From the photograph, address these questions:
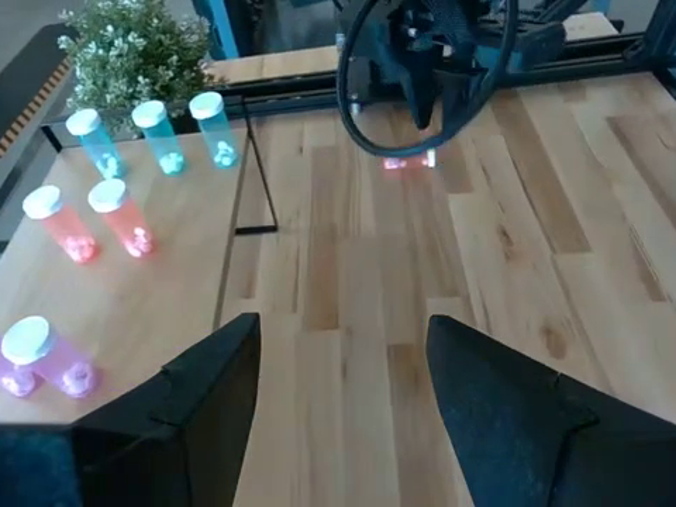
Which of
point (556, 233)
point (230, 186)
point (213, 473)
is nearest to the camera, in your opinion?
point (213, 473)

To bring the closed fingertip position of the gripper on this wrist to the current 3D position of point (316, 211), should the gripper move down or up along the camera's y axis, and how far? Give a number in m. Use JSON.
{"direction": "up", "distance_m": 0.071}

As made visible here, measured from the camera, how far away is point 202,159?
40.9 centimetres

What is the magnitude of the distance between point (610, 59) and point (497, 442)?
73.8cm

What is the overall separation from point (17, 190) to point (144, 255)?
2.092m

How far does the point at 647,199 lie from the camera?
517 millimetres

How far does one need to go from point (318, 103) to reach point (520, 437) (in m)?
0.664

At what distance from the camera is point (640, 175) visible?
0.540 meters

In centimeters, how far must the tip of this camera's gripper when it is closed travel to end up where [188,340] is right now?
21.5

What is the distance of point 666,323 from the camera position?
16.86 inches

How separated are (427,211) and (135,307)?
13.54 inches

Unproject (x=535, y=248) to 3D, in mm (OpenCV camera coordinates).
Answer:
(208, -5, 492)

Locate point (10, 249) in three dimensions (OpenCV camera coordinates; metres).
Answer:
(-0.274, -0.003, 0.364)

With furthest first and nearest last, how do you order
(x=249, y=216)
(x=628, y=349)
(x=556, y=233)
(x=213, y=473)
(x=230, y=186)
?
(x=249, y=216), (x=556, y=233), (x=628, y=349), (x=230, y=186), (x=213, y=473)

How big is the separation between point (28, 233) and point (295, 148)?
1.173 feet

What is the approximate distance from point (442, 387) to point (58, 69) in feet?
10.676

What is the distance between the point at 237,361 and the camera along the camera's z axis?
78mm

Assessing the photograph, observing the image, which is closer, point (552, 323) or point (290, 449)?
point (290, 449)

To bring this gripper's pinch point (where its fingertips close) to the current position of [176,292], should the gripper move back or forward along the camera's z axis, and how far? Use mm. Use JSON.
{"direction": "forward", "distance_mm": 210}

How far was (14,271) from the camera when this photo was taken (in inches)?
13.69

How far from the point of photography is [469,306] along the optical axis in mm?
458

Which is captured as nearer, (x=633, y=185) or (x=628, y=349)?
(x=628, y=349)

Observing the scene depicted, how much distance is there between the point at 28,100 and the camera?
2453 millimetres

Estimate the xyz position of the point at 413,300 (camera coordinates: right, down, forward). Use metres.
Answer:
(0.076, 0.048, 0.468)

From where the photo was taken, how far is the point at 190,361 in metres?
0.076

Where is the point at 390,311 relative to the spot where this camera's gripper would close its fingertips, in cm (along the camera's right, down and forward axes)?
(4.9, 3.9, 35.2)
